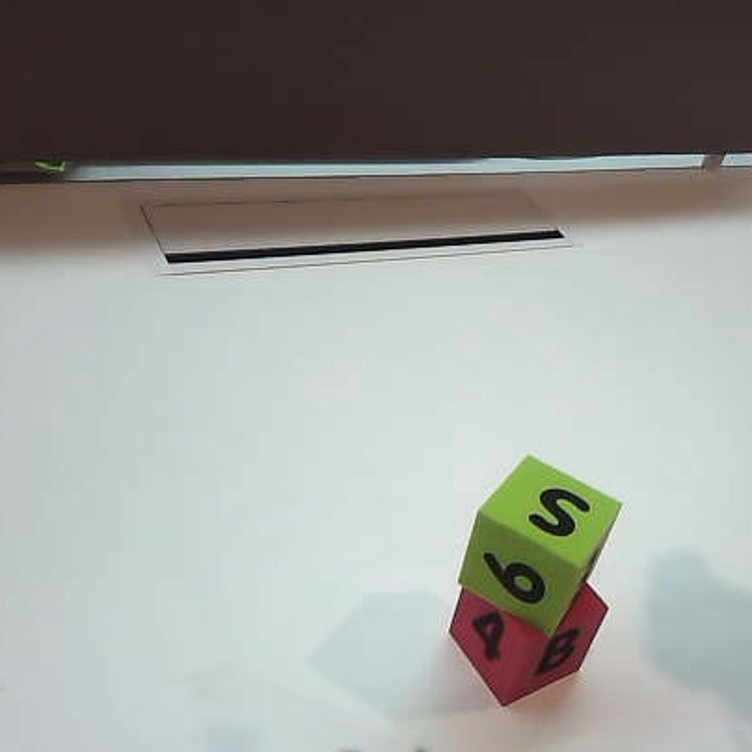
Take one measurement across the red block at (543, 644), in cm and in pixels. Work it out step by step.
Physical size ≈ 6.5 cm
Opposite edges: (461, 647), (591, 643)
Size in pixels = √((591 − 461)² + (647 − 643)²) = 130 px
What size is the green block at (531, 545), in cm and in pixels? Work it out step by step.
Physical size ≈ 6.9 cm
Opposite edges: (499, 608), (568, 476)
Size in pixels = √((568 − 499)² + (608 − 476)²) = 149 px
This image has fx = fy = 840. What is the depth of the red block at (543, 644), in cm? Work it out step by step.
Depth = focal length × physical size ÷ size in pixels = 840 × 6.5 ÷ 130 = 42.0 cm
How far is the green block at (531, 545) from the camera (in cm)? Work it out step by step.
Depth = focal length × physical size ÷ size in pixels = 840 × 6.9 ÷ 149 = 38.9 cm
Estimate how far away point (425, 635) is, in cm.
43.2
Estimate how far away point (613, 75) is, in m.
0.871
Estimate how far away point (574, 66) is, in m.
0.842
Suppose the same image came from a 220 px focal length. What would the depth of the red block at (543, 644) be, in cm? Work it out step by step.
Depth = focal length × physical size ÷ size in pixels = 220 × 6.5 ÷ 130 = 11.0 cm
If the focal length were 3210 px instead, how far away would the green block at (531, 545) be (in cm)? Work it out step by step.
Depth = focal length × physical size ÷ size in pixels = 3210 × 6.9 ÷ 149 = 148.7 cm
